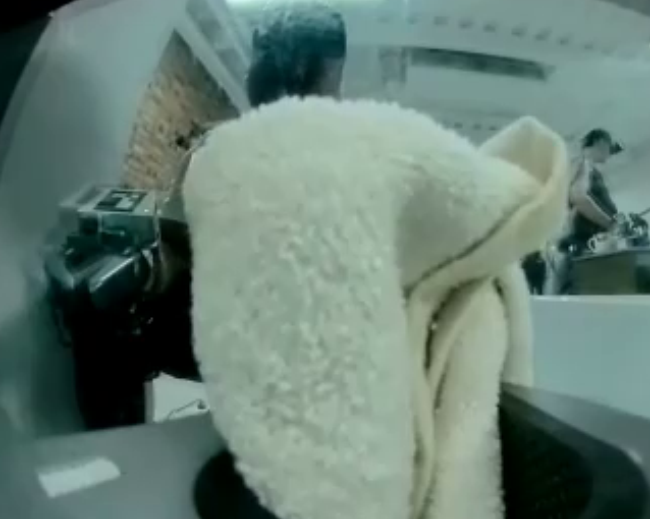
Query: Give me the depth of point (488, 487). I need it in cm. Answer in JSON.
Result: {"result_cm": 7.1}
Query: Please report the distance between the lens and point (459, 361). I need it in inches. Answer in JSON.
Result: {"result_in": 3.0}
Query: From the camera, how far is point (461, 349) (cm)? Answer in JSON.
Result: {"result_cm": 7.8}
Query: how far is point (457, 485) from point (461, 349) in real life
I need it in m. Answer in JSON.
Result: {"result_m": 0.039}
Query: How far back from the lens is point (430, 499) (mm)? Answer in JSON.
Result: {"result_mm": 74}
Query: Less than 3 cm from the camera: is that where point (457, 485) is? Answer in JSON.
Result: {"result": false}
